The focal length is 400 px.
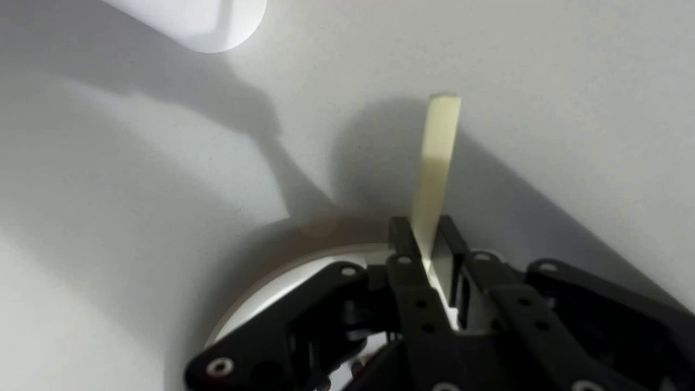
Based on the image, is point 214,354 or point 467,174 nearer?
point 214,354

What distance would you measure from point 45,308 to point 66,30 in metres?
0.191

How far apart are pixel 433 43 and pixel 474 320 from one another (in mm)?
179

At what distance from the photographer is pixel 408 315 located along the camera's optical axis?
9.4cm

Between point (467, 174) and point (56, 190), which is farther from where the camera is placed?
point (56, 190)

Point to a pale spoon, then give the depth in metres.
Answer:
(438, 131), 0.147 metres

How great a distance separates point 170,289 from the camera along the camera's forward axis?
0.862 feet

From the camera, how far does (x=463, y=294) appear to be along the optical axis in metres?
0.131

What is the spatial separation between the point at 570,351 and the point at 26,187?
33.5 centimetres

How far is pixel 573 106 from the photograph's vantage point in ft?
0.764

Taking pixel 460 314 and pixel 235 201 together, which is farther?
pixel 235 201

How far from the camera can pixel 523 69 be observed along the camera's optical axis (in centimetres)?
23.6

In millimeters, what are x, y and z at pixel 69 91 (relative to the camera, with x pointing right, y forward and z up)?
(-192, 273, 73)

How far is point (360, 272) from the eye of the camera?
0.122 meters

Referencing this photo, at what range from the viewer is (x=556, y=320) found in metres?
0.092

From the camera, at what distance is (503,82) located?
0.237 m

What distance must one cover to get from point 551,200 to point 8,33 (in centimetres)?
38.1

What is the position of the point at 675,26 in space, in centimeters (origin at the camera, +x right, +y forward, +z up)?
(18.4, 22.5, 9.7)
